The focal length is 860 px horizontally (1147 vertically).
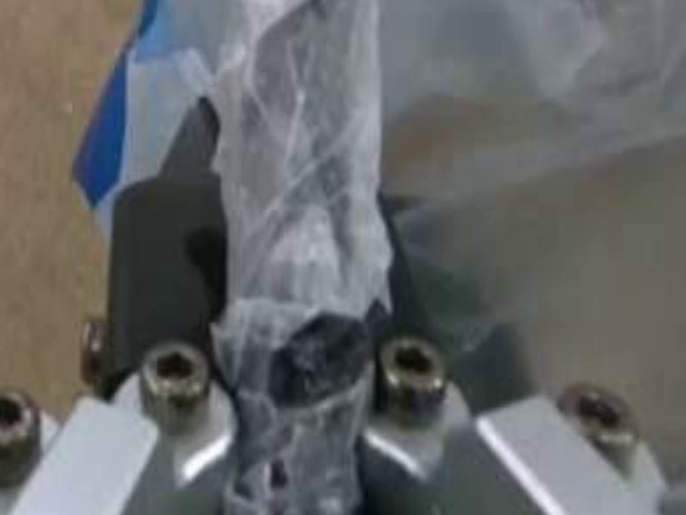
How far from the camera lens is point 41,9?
1.763ft

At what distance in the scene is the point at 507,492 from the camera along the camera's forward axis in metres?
0.09

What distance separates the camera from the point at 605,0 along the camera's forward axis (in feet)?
0.71

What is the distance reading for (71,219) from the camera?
490 millimetres

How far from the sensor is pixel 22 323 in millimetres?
460

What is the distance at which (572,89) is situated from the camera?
222mm

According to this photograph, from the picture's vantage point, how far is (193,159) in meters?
0.14

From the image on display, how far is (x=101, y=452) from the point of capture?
0.279 ft

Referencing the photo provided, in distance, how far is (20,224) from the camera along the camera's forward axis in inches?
18.88
